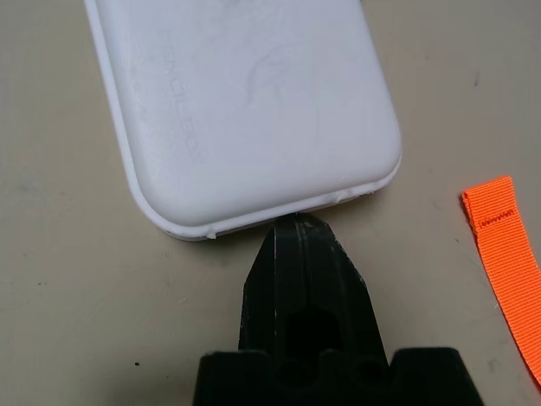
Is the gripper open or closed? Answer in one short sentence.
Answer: The gripper looks closed.
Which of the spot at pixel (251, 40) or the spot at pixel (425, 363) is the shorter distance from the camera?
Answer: The nearer one is the spot at pixel (425, 363).
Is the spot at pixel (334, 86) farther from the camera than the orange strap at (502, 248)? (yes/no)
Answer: no
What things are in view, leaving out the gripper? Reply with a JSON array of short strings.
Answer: ["white plastic case", "orange strap"]
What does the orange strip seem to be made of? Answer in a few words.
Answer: Woven fabric webbing
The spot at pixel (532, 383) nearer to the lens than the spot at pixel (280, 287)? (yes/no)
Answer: no
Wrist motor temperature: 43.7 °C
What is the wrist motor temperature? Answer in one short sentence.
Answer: The wrist motor temperature is 43.7 °C.
